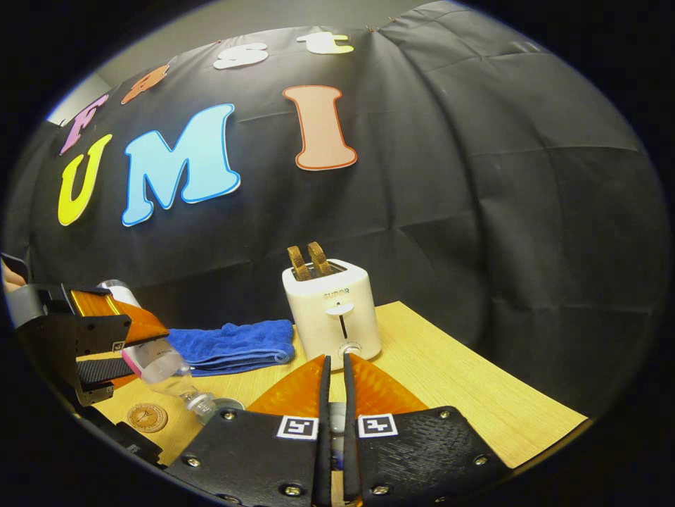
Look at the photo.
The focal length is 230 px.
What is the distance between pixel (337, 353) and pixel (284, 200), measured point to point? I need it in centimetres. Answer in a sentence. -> Measured in 3D, the distance from pixel (337, 353) to pixel (284, 200) is 38 cm.
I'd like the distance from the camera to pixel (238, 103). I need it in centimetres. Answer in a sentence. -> The distance between the lens and pixel (238, 103) is 43 cm.
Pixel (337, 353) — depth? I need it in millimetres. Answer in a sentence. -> Pixel (337, 353) is at a depth of 297 mm.
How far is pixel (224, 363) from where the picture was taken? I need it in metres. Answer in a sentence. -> From the lens, pixel (224, 363) is about 0.32 m away.
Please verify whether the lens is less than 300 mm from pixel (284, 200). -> no
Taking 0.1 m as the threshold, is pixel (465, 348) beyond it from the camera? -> yes
